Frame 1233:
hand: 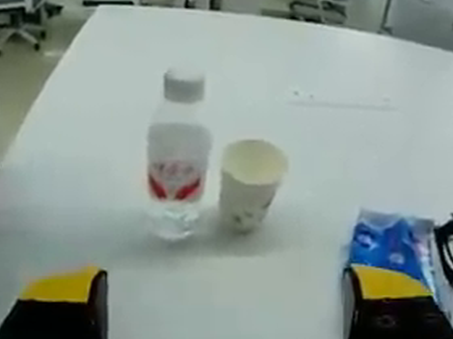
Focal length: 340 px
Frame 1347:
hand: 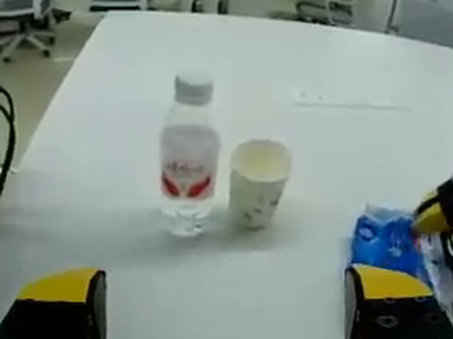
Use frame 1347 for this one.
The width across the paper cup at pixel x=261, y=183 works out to 2.2 inches.
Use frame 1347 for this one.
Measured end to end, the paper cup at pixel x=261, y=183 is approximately 3.9 inches.
